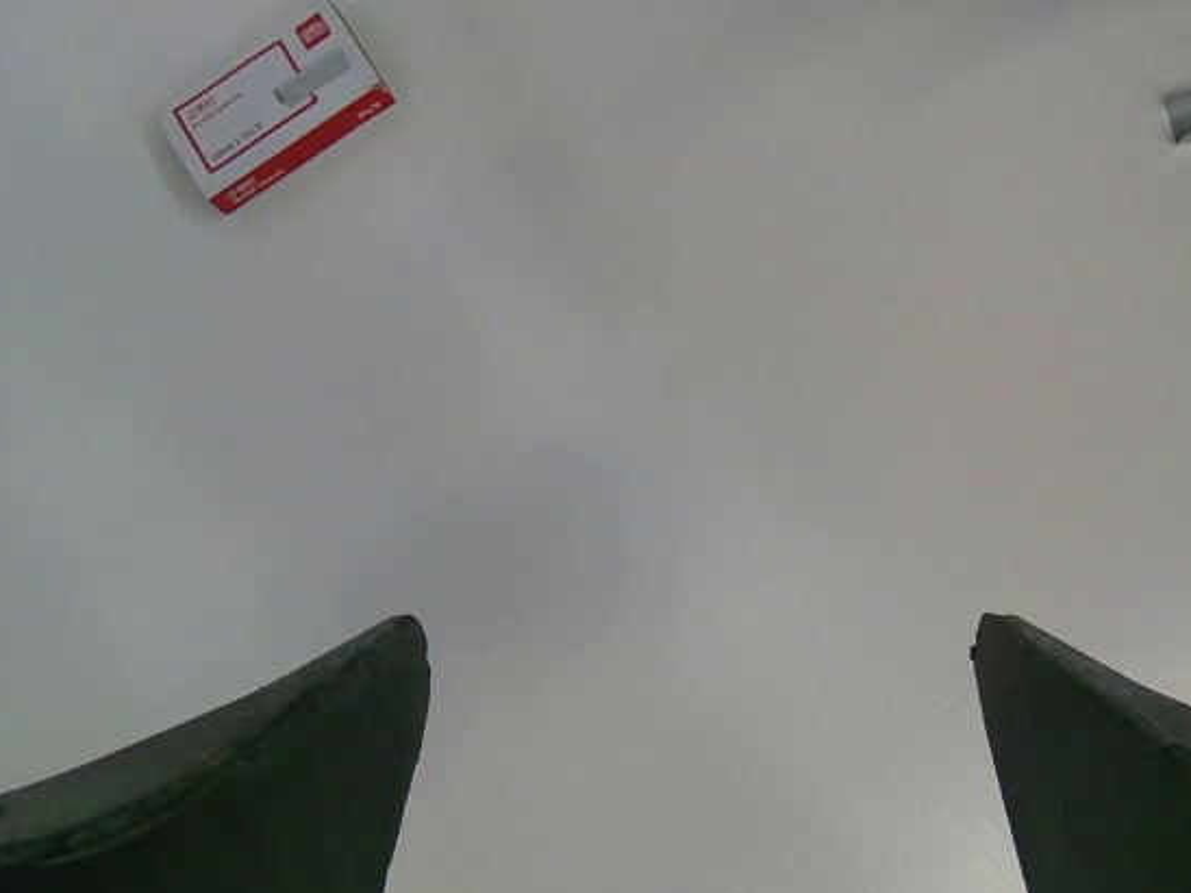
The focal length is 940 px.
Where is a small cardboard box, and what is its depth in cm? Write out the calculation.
Pixel: (294, 96)
Edges: (183, 164), (359, 49)
Apparent size = sqrt((359 - 183)^2 + (164 - 49)^2) = 210 px
Physical size ≈ 6.8 cm
Distance from the camera = focal length * physical size / apparent size = 940 * 6.8 / 210 = 30.4 cm
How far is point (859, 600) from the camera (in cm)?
29.0
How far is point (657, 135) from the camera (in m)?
0.303
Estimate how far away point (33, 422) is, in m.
0.316
